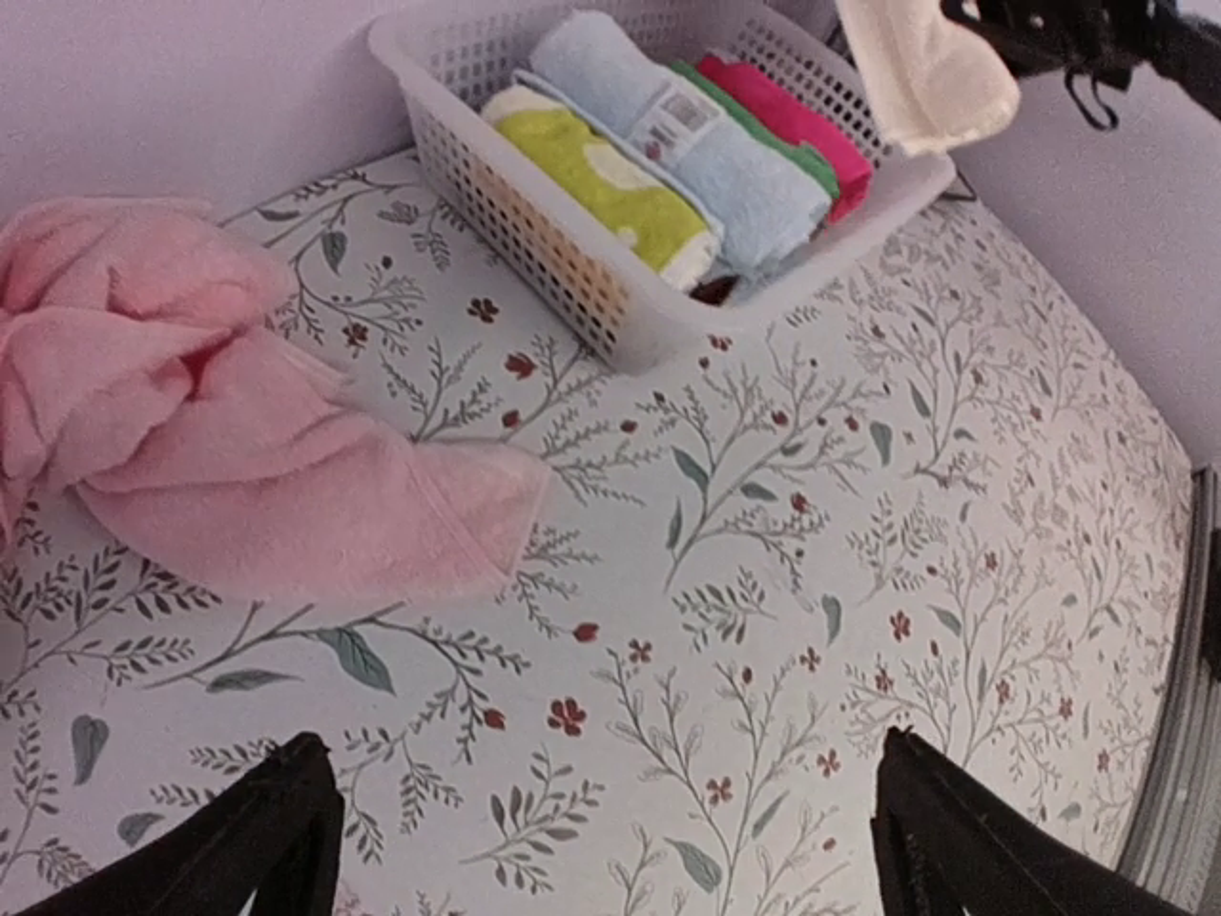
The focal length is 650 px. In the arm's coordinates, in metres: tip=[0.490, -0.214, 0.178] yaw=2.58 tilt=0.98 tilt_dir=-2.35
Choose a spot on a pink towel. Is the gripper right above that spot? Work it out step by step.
Pink towel: pixel (205, 439)
Spot straight below the gripper: (477, 772)
Offset right in the picture ≈ -0.126 m
Offset up in the picture ≈ 0.111 m
Picture right, in the arm's axes = (cos(yaw), sin(yaw)) = (cos(2.58), sin(2.58)) = (-0.846, 0.533)
Picture up, in the arm's axes = (-sin(yaw), cos(yaw)) = (-0.533, -0.846)
Move = offset right × picture right + offset up × picture up = -0.126 × (-0.846, 0.533) + 0.111 × (-0.533, -0.846) = (0.047, -0.161) m
Target = tip + move = (0.490, -0.214) + (0.047, -0.161) = (0.537, -0.375) m
Distance to move = √(0.047² + (-0.161)²) = 0.168 m
Lined up (within 0.02 m)? 0.168 ≥ 0.02, so no
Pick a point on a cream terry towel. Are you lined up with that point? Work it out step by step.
Cream terry towel: pixel (943, 90)
Spot straight below the gripper: (477, 772)
Offset right in the picture ≈ 0.166 m
Offset up in the picture ≈ 0.277 m
Picture right, in the arm's axes = (cos(yaw), sin(yaw)) = (cos(2.58), sin(2.58)) = (-0.846, 0.533)
Picture up, in the arm's axes = (-sin(yaw), cos(yaw)) = (-0.533, -0.846)
Move = offset right × picture right + offset up × picture up = 0.166 × (-0.846, 0.533) + 0.277 × (-0.533, -0.846) = (-0.288, -0.146) m
Target = tip + move = (0.490, -0.214) + (-0.288, -0.146) = (0.202, -0.360) m
Distance to move = √((-0.288)² + (-0.146)²) = 0.323 m
Lined up (within 0.02 m)? 0.323 ≥ 0.02, so no
